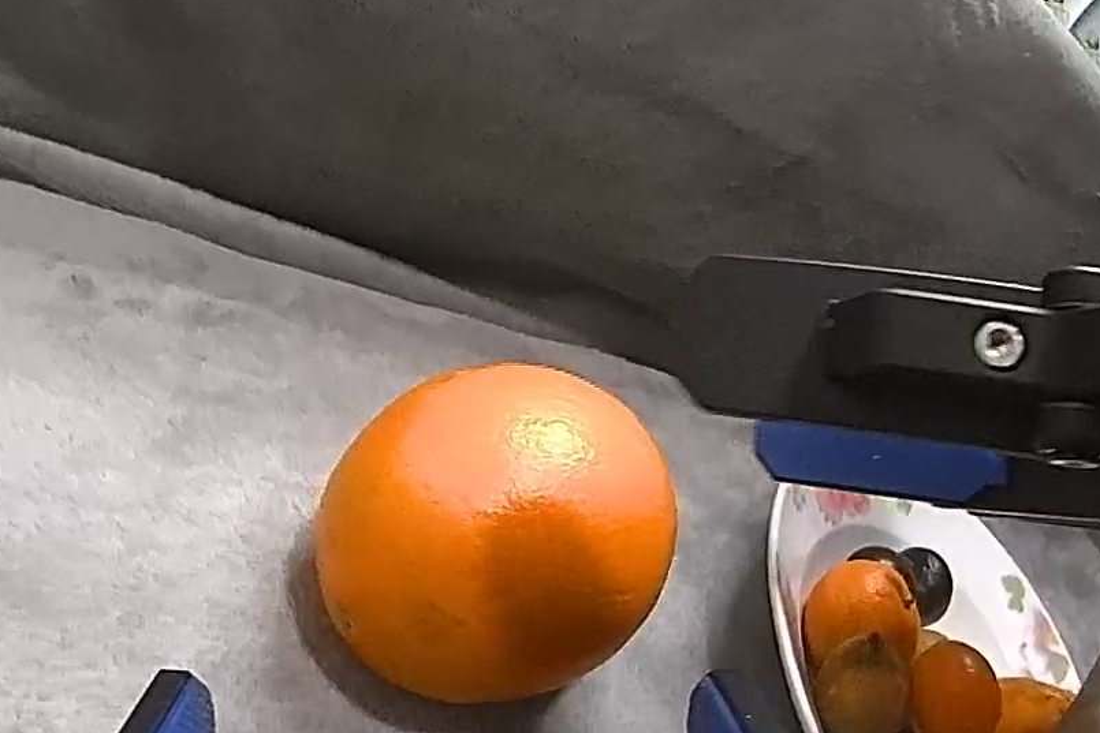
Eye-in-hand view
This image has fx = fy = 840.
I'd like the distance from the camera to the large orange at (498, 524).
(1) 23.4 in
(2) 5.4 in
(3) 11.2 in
(2) 5.4 in
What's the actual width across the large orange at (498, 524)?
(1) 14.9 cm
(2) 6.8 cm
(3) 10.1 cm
(2) 6.8 cm
